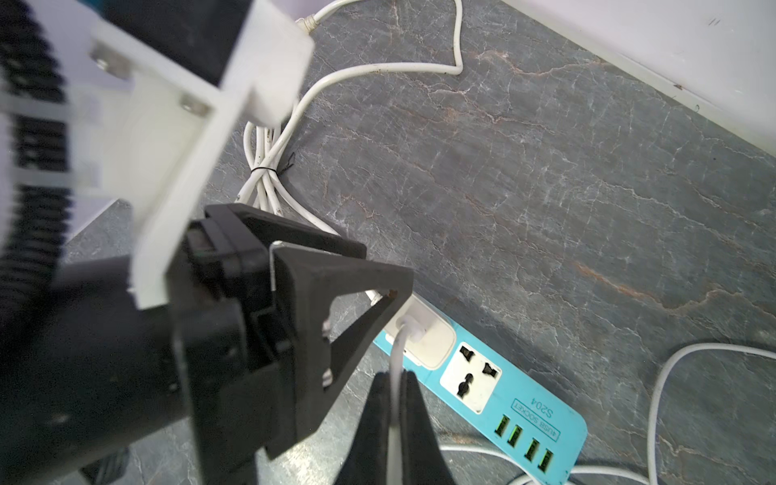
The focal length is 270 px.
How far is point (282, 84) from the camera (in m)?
0.078
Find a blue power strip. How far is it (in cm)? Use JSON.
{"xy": [529, 423], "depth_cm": 17.2}
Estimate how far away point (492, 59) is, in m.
0.299
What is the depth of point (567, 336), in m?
0.218
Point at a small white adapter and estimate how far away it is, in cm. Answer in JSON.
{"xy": [429, 346], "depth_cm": 18.5}
